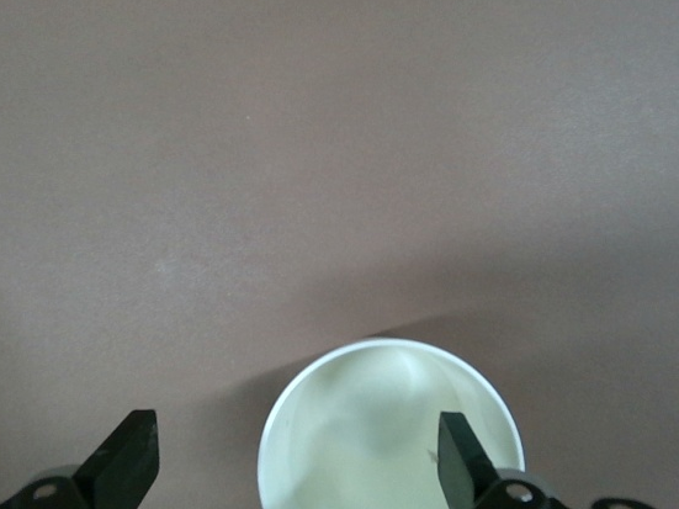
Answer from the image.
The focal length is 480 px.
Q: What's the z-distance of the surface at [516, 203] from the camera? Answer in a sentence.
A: From where the picture was taken, the surface at [516, 203] is about 22.1 centimeters away.
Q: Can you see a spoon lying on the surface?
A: No, there is no spoon in view.
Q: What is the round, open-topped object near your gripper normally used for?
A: Holding drinks or food
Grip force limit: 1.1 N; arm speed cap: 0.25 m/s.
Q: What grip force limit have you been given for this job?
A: The grip force limit is 1.1 N.
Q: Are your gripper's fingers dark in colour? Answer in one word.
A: Yes
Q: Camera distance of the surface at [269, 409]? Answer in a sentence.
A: Along the camera's viewing axis, the surface at [269, 409] is 21.8 centimeters out.
